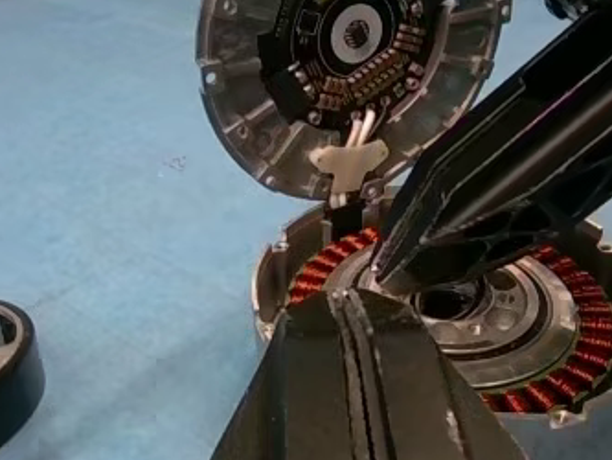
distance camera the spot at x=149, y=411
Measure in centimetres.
20.4 cm
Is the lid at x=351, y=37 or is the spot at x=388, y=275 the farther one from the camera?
the lid at x=351, y=37
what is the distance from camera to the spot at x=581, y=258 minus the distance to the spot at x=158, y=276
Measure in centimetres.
-5.7 cm
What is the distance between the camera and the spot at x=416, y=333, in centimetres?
8.5 cm
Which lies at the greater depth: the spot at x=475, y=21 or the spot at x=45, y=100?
the spot at x=45, y=100
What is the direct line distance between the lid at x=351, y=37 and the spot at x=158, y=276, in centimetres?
11.8 cm
